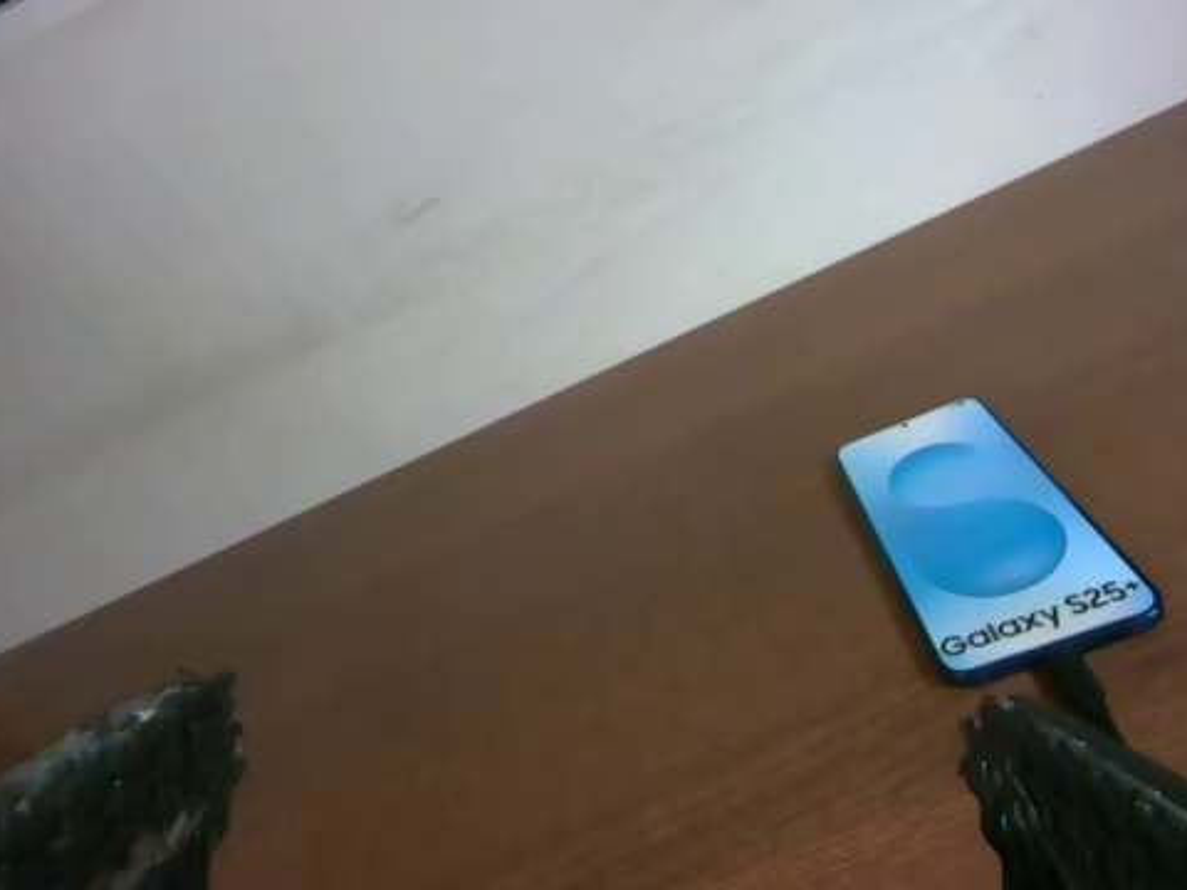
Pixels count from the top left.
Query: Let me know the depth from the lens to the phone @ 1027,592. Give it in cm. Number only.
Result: 29.2
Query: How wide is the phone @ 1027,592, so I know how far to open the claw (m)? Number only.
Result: 0.074
